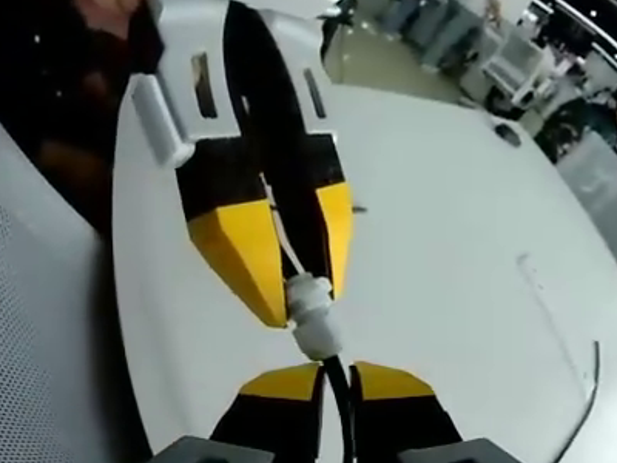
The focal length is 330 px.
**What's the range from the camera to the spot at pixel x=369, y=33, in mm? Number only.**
3303

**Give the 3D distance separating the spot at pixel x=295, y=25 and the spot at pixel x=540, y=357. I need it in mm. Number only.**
523

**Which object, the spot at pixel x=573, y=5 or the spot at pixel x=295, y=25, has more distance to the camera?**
spot at pixel x=573, y=5

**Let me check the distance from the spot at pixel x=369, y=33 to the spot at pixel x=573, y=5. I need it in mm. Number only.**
3834

